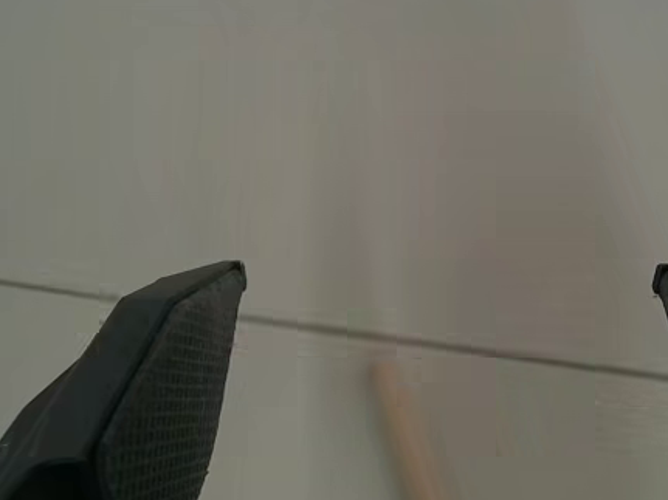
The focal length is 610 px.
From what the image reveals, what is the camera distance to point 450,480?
16.7cm

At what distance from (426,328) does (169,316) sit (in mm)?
123

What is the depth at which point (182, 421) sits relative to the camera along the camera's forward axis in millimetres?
77

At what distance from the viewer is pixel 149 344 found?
7.1 cm

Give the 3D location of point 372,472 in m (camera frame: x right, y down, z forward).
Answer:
(0.011, 0.061, 0.169)

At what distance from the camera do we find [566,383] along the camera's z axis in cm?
17.5

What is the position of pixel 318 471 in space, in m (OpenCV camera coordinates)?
(-0.004, 0.060, 0.169)

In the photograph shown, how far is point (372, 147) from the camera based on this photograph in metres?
0.218

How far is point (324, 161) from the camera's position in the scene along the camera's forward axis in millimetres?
216

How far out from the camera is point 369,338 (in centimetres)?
18.7

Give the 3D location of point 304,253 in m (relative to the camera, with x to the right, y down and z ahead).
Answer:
(-0.009, 0.001, 0.201)

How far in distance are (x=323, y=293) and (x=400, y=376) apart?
0.036 m

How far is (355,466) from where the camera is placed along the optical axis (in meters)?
0.170

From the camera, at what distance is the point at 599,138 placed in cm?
21.8

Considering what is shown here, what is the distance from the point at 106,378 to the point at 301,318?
0.412ft
